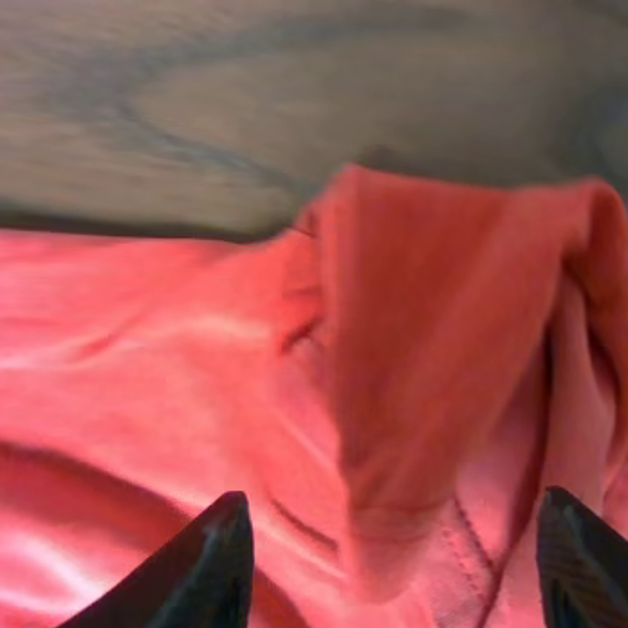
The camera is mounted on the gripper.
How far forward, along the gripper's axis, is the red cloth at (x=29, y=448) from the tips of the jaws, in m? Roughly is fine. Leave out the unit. 0.05
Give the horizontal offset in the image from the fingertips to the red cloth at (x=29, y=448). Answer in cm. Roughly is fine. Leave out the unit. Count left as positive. +10
